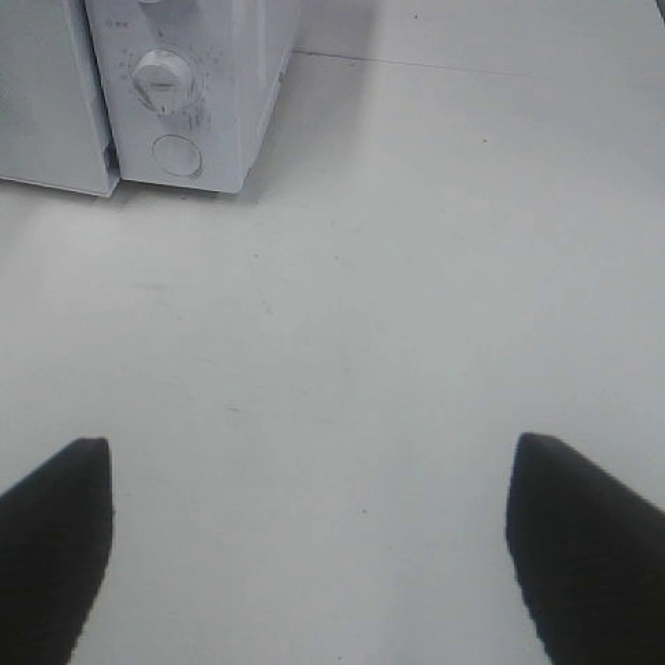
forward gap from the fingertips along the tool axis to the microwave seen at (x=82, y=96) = 15.6in
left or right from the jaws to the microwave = Left
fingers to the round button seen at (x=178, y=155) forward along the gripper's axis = 16.0in
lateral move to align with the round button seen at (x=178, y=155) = Left: 3.5in
